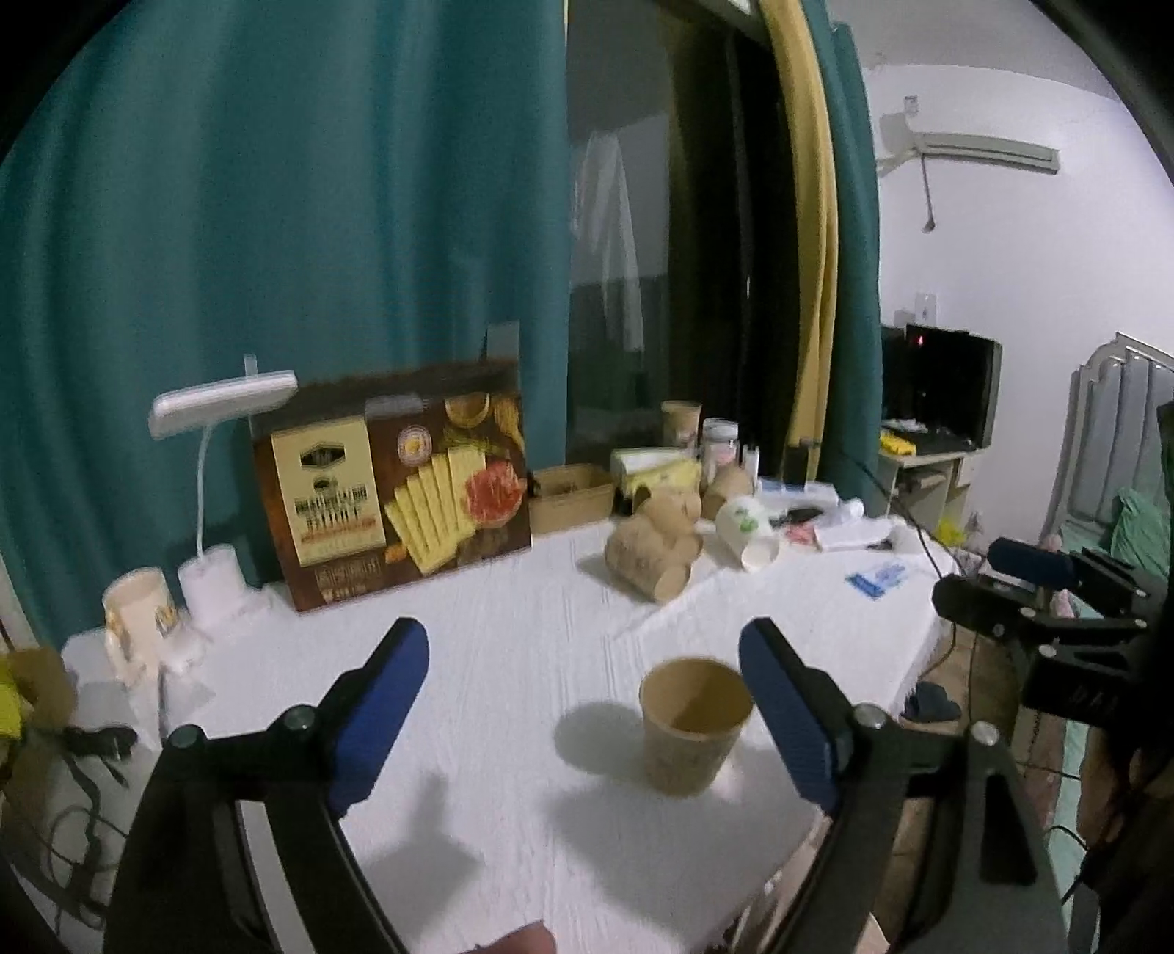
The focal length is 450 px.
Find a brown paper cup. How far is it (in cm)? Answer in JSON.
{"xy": [637, 555], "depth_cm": 50.3}
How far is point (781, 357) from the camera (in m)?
1.143
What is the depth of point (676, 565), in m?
0.487
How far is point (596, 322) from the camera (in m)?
1.523
